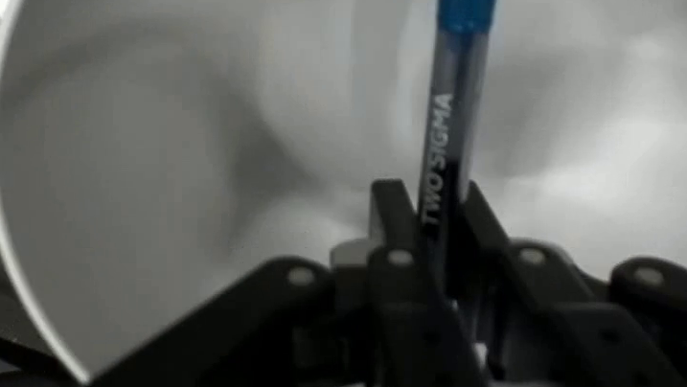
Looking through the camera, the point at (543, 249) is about 13 cm away.
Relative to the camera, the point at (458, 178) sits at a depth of 15 cm.
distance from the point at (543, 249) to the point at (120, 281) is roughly 8 cm
